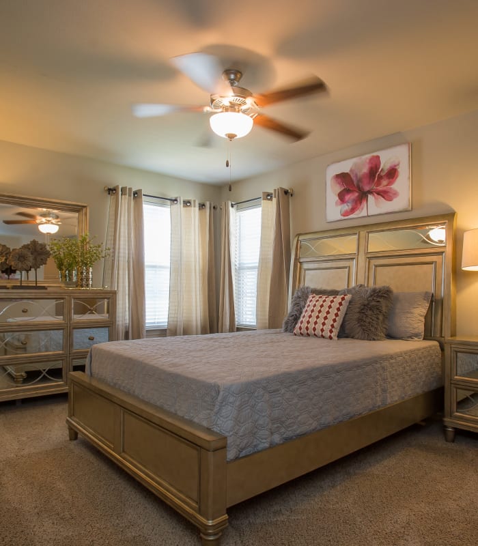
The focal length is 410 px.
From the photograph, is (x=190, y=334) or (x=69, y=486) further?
(x=190, y=334)

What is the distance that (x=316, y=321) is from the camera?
337 centimetres

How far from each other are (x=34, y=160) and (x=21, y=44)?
1912 mm

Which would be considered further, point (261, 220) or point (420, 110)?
point (261, 220)

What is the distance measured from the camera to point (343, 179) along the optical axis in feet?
14.2

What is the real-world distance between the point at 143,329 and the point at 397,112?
11.1 ft

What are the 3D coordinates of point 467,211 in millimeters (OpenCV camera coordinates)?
(1896, -507, 3426)

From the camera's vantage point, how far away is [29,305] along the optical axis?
3627mm

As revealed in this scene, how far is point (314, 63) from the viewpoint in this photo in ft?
8.87

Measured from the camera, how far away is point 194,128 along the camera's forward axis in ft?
12.3

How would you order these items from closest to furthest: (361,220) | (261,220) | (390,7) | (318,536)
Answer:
1. (318,536)
2. (390,7)
3. (361,220)
4. (261,220)

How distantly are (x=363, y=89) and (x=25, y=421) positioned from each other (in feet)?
11.9

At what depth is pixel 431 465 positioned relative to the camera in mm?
2477

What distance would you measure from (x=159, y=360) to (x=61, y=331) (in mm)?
1946

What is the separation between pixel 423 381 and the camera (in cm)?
295

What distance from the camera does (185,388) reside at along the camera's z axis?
6.29 feet

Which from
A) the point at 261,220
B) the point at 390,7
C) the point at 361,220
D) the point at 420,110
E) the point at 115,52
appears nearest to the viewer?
the point at 390,7

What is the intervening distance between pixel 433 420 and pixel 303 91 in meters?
2.68

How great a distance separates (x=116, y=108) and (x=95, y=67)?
0.63 metres

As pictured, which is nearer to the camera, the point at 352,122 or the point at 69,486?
the point at 69,486

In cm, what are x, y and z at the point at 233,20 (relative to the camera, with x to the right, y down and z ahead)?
(-3, -139, 226)

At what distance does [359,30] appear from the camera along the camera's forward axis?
92.6 inches

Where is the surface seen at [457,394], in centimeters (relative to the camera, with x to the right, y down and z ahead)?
(155, 86, 293)
